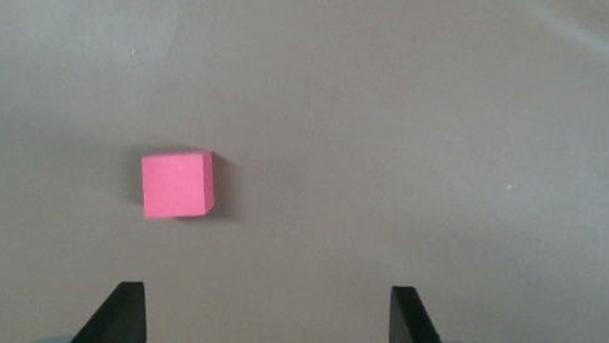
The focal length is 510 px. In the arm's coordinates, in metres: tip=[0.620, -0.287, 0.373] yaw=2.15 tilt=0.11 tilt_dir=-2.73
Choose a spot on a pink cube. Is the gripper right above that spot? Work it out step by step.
Pink cube: pixel (178, 182)
Going straight down, the gripper lands at: (284, 196)
Error right in the picture ~ -0.100 m
Error up in the picture ~ 0.022 m
Picture right, in the arm's axes = (cos(yaw), sin(yaw)) = (cos(2.15), sin(2.15)) = (-0.547, 0.837)
Picture up, in the arm's axes = (-sin(yaw), cos(yaw)) = (-0.837, -0.547)
Move = error right * picture right + error up * picture up = -0.100 * (-0.547, 0.837) + 0.022 * (-0.837, -0.547) = (0.036, -0.096) m
Goal = tip + move = (0.620, -0.287) + (0.036, -0.096) = (0.656, -0.383) m
Length of the move = sqrt(0.036**2 + (-0.096)**2) = 0.103 m
Lined up (within 0.02 m)? 0.103 >= 0.02, so no
